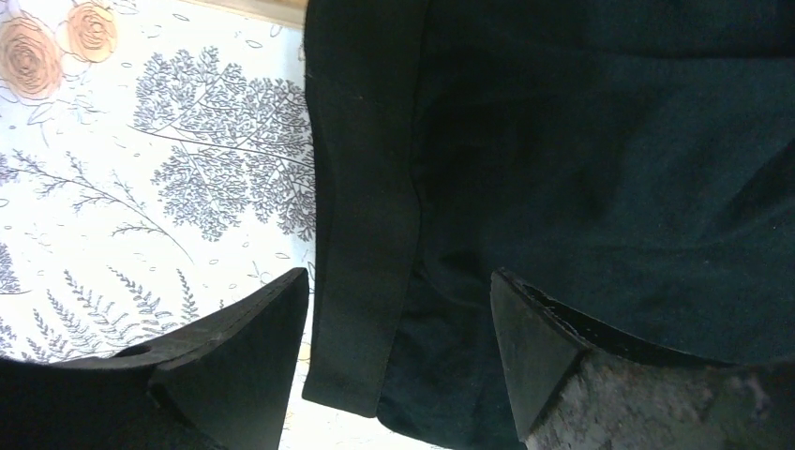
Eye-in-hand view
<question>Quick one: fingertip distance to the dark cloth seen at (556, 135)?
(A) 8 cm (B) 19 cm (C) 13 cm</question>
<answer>A</answer>
